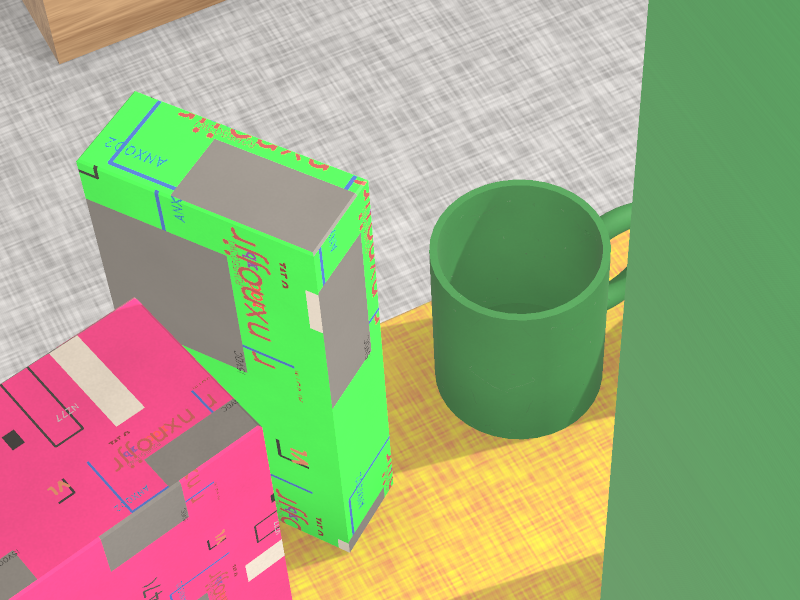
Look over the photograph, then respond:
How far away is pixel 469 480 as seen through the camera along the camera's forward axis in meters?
0.771

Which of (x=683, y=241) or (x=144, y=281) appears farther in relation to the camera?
(x=144, y=281)

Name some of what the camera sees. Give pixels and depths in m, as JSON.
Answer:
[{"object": "box", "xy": [256, 294], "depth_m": 0.643}]

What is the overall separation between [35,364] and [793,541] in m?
0.210

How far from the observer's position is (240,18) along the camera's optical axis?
7.064ft

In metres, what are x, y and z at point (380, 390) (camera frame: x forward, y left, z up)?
(0.715, 0.007, -0.033)

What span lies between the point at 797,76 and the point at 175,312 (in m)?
0.315

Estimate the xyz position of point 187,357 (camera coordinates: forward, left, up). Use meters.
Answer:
(0.538, 0.058, -0.016)

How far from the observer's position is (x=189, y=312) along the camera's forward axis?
675 mm

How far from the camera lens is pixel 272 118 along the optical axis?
2060 mm

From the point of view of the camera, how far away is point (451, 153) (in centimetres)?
201.9

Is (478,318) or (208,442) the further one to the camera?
(478,318)

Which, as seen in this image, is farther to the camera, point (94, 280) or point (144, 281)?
point (94, 280)

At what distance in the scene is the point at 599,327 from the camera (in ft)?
2.470

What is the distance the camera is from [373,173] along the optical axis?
2007 millimetres

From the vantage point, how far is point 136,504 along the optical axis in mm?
509

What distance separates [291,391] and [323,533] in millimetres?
92

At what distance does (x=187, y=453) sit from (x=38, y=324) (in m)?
1.419
